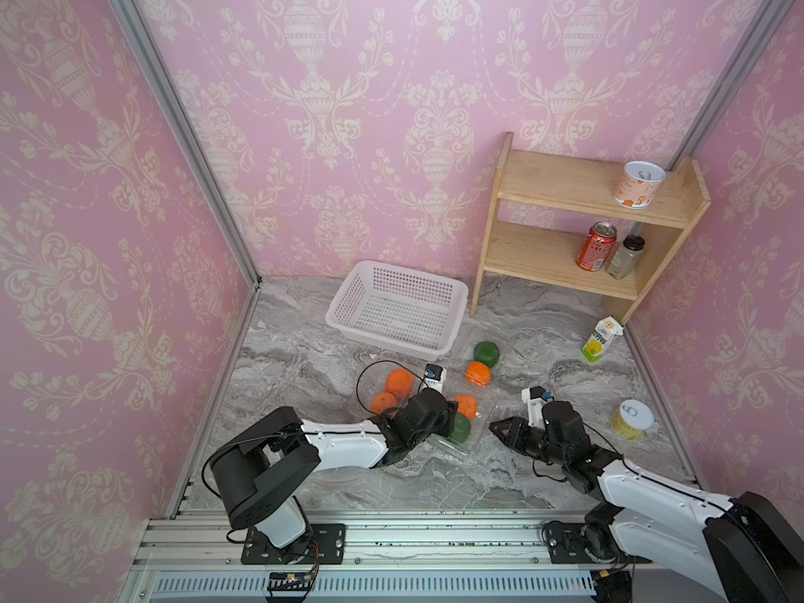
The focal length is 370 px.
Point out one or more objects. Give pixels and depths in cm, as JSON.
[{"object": "glass jar black lid", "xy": [620, 266], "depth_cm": 90.1}, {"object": "aluminium rail frame", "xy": [473, 553], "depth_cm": 74.8}, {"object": "white orange paper cup", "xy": [635, 189], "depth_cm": 72.6}, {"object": "wooden two-tier shelf", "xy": [664, 200], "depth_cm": 77.6}, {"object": "white plastic basket", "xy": [387, 305], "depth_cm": 114.7}, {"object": "red soda can", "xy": [598, 243], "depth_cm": 87.3}]
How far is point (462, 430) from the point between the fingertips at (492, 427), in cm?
7.8
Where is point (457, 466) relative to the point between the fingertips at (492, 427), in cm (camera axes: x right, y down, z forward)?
-8.4, 8.3, -1.6
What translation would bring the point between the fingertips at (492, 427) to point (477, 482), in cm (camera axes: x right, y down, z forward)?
-4.1, 11.0, -3.7
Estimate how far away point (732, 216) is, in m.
0.805
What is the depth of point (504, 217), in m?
1.082
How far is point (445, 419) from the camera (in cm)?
68.8
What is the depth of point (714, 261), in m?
0.855
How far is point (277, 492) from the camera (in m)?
0.449
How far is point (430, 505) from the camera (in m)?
0.804
